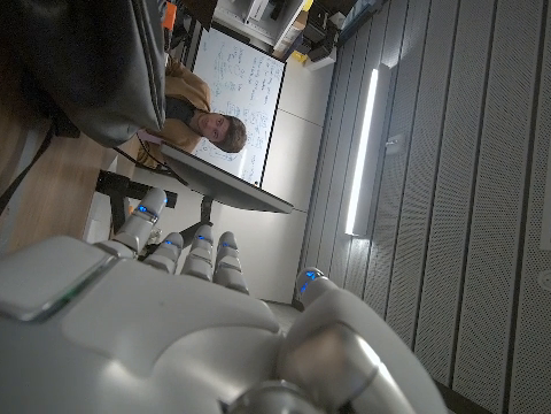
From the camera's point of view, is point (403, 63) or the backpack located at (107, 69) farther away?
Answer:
Point (403, 63), by depth.
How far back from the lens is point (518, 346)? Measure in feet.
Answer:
Looks like 3.7 feet.
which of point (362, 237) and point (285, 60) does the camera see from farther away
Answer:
Point (285, 60), it's more distant.
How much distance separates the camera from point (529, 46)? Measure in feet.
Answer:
Somewhere near 4.4 feet.
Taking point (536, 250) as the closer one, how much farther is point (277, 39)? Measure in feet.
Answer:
4.1 feet more distance.
